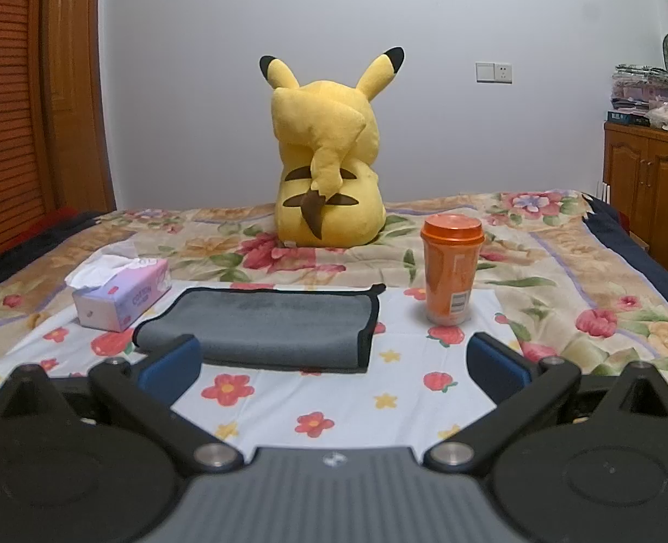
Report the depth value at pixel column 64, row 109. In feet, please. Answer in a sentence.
It's about 4.8 ft away.
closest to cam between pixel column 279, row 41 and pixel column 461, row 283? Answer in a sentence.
Pretty sure it's pixel column 461, row 283.
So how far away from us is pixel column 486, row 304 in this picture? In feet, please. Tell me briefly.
About 1.8 ft.
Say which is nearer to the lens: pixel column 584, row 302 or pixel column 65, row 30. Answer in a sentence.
The nearer one is pixel column 584, row 302.
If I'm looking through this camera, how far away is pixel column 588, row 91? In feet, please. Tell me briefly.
Approximately 4.9 ft.
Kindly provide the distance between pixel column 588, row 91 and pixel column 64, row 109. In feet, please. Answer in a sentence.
That's roughly 8.2 ft.
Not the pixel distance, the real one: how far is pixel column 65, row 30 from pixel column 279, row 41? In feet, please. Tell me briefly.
Straight line: 3.6 ft.
